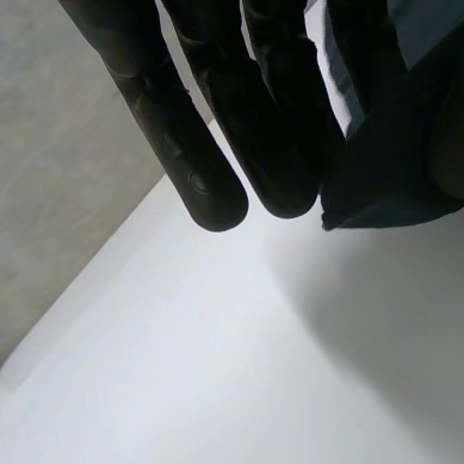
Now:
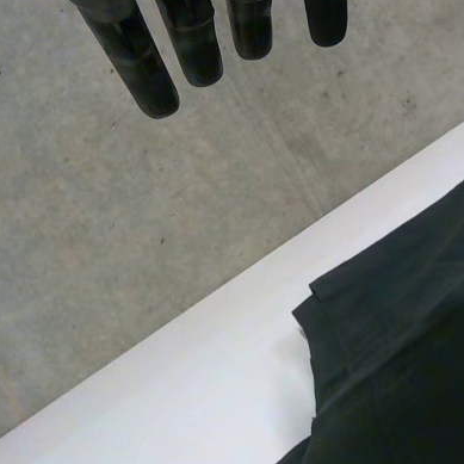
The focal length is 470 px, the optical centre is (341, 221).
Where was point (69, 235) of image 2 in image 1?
[1, 109]
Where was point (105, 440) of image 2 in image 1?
[124, 298]
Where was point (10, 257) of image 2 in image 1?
out of view
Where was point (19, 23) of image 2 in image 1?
out of view
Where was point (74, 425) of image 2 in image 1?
[87, 303]
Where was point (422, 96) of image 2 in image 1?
out of view
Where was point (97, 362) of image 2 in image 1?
[90, 246]
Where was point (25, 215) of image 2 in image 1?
out of view
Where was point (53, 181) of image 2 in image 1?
out of view
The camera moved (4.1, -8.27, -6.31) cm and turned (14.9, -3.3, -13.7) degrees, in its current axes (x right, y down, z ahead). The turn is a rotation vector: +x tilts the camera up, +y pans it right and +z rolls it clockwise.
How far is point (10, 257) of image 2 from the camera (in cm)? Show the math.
Same point in image 1: out of view, so can't triangulate
Depth ≈ 58.2 cm
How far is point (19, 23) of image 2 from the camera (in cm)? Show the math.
Same point in image 1: out of view, so can't triangulate
Depth ≈ 55.7 cm
